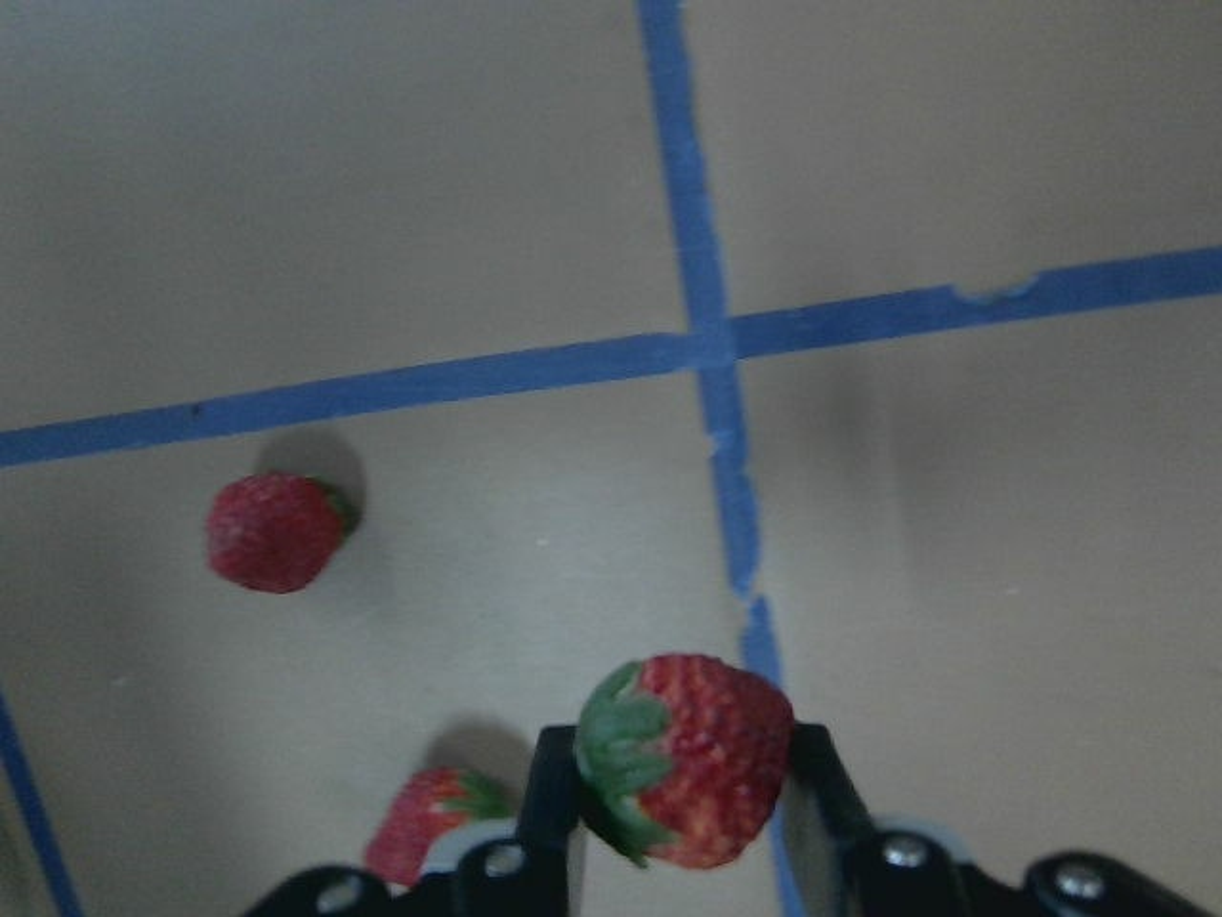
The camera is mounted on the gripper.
| estimated width of the strawberry @ (680,749) | 3 centimetres |
